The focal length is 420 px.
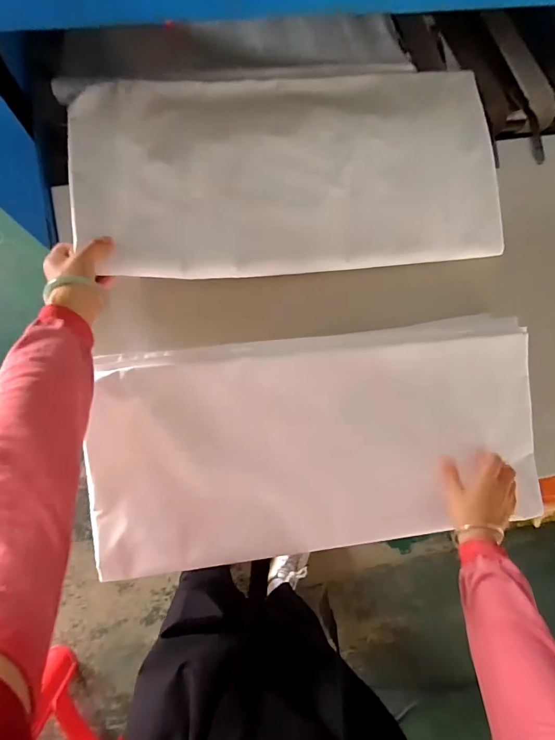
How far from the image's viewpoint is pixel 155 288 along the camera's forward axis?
2.012 ft

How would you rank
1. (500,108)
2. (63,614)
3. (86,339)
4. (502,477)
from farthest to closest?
(63,614), (500,108), (502,477), (86,339)

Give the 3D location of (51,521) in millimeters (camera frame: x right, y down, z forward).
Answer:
(-169, 113, 312)

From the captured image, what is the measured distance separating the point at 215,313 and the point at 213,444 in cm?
21.1

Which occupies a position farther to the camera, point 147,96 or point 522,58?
point 522,58

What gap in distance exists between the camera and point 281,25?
715 mm

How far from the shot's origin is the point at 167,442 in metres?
0.554

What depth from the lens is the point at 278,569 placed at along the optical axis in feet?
3.696

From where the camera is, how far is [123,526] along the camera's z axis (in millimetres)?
534

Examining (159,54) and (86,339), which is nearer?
(86,339)

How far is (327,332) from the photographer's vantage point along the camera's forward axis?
0.697 m

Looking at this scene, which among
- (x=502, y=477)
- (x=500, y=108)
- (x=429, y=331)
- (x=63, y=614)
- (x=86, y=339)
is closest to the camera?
(x=86, y=339)

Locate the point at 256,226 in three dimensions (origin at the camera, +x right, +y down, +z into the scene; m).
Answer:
(-0.029, -0.201, 0.583)

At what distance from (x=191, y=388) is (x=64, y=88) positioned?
0.478m

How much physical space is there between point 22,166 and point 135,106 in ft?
0.760

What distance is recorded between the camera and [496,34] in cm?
74.9

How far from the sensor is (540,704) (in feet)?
1.175

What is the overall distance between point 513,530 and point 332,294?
1.122 metres

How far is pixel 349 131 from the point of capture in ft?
2.020

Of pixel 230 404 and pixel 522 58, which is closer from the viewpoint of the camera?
pixel 230 404

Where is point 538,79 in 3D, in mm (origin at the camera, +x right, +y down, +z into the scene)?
(460, -512, 734)

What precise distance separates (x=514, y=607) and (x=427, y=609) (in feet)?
2.866

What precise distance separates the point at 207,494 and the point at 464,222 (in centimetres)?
54.5
